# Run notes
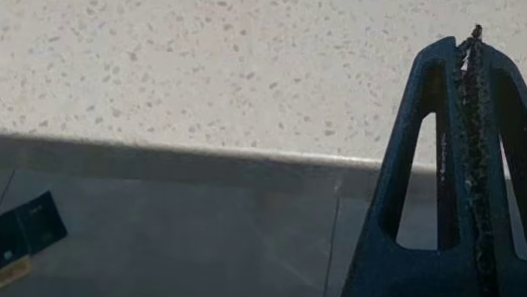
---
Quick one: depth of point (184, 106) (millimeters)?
293 mm.
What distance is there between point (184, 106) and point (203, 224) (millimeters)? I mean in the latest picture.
927 mm.
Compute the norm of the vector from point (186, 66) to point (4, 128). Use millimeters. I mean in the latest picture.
79 mm.
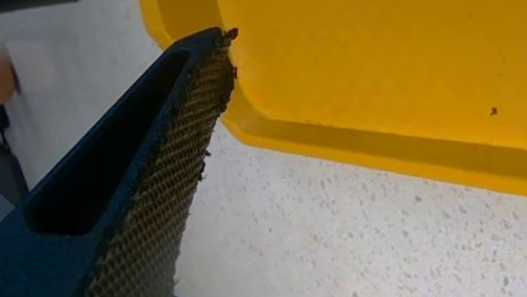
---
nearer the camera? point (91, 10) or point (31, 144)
Point (91, 10).
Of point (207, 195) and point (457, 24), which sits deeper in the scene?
Point (207, 195).
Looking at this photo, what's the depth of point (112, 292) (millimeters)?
85 mm.
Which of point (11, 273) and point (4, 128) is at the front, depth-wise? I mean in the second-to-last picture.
Point (4, 128).
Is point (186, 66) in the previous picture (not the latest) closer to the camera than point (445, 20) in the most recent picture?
Nope.
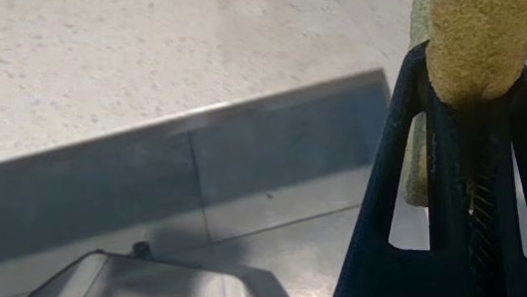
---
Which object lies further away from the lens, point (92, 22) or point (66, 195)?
Point (66, 195).
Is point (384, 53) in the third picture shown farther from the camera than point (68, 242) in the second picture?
Yep.
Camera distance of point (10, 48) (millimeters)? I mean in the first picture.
323 mm.
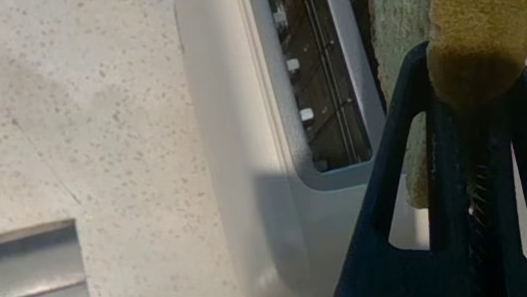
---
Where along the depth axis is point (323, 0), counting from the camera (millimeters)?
325 mm.
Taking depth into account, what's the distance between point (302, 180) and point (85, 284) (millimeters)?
198 mm.
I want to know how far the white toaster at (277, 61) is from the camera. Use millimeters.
312 mm.
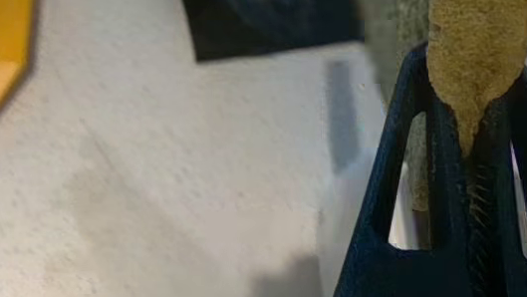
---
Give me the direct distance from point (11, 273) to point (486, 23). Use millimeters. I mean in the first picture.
1096 mm.
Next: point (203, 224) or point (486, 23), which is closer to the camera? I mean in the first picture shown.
Point (486, 23).
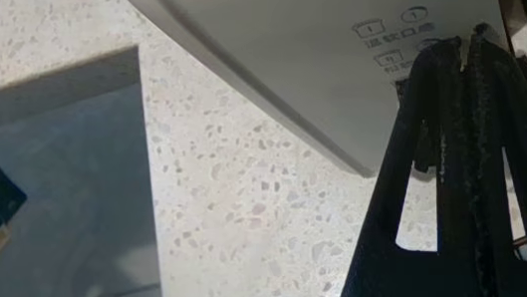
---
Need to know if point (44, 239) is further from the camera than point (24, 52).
Yep.
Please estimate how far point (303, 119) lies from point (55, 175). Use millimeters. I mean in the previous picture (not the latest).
205 mm.
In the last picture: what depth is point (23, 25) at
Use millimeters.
319 mm.
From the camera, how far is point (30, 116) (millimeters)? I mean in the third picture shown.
527 mm.
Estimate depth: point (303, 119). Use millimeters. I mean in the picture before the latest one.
596 mm.
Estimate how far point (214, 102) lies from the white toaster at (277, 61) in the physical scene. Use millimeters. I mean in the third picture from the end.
66 mm.
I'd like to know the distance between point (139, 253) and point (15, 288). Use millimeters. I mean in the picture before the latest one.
84 mm.
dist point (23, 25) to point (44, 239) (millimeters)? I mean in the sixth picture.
1105 mm.
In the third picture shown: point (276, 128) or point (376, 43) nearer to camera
Point (376, 43).
